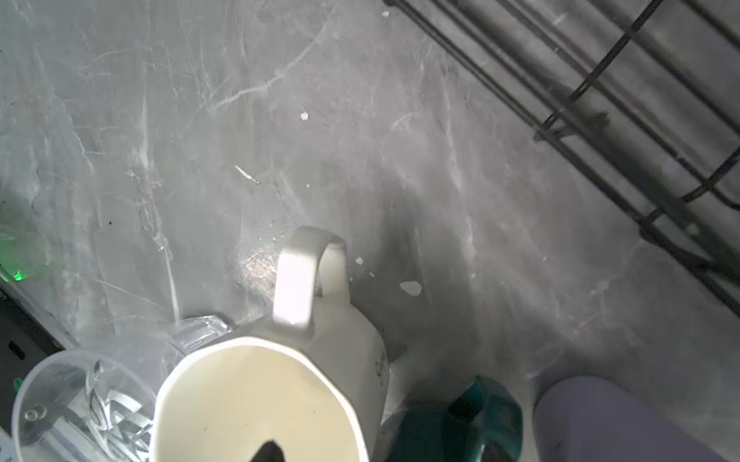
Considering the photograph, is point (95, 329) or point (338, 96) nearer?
point (338, 96)

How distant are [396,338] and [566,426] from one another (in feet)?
0.324

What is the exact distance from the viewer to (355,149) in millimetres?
229

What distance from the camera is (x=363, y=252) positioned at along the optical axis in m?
0.232

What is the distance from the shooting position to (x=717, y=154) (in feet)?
0.654

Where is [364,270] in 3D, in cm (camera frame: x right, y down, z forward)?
(-0.3, 2.3, 23.2)

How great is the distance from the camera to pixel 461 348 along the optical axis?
226 millimetres

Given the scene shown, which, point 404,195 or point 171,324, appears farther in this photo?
point 171,324

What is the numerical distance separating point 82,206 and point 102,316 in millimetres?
73

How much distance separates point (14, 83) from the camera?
0.262 m

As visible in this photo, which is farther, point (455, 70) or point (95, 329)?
point (95, 329)

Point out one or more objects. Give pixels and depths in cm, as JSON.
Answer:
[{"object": "cups", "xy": [257, 415], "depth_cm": 16.8}]

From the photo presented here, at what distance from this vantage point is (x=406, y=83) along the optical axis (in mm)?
222

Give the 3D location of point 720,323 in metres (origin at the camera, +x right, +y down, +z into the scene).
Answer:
(0.194, 0.048, 0.205)

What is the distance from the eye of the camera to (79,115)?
256mm

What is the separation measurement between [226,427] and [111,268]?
16.4 cm

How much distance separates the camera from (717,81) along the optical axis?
0.646ft

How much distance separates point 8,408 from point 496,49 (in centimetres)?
40.4
